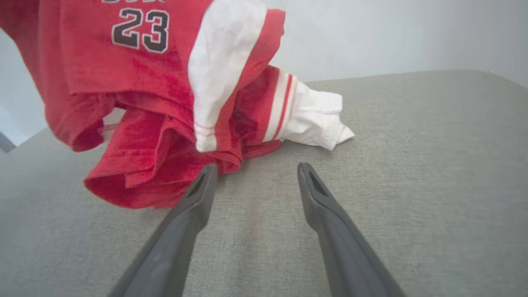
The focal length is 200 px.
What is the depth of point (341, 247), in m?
0.068
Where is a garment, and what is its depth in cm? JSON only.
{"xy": [157, 90], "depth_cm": 14.7}
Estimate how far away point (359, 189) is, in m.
0.185
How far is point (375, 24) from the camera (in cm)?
46.1
